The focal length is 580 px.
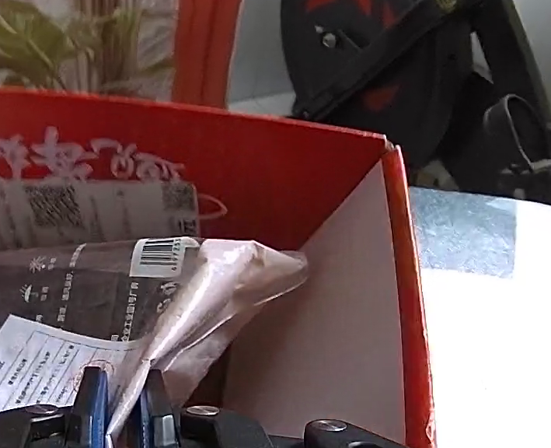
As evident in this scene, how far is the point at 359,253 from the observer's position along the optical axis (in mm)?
206

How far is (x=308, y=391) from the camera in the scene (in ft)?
0.628

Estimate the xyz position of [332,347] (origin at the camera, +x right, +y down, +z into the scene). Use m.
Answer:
(0.020, 0.041, 0.193)

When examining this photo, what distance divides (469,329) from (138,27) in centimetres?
62.4

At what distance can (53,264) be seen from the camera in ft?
0.571

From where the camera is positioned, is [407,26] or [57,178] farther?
[407,26]

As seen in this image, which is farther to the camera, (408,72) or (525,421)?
(408,72)

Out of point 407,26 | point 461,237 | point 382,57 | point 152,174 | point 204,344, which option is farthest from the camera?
point 382,57

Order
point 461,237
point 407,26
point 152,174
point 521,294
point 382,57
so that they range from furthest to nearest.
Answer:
point 382,57 > point 407,26 > point 461,237 > point 521,294 > point 152,174

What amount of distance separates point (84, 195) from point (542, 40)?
1011mm

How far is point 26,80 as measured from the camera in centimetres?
72.1

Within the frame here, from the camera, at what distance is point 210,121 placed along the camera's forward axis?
21.4 cm

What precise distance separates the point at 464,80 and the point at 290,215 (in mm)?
719

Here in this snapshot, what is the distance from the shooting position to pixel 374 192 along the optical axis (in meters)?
0.215

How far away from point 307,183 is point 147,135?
0.065m

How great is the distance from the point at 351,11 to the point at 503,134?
50.0 cm

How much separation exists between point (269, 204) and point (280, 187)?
10 millimetres

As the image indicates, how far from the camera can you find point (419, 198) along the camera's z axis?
0.425 meters

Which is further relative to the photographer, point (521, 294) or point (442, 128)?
point (442, 128)

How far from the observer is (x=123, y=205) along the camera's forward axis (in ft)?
0.785

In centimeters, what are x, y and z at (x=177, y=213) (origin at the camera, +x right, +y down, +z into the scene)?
(-4.1, -0.4, 24.1)

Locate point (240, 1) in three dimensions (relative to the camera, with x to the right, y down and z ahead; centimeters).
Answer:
(-3.9, -33.0, 82.3)

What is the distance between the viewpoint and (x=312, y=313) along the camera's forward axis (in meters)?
0.217
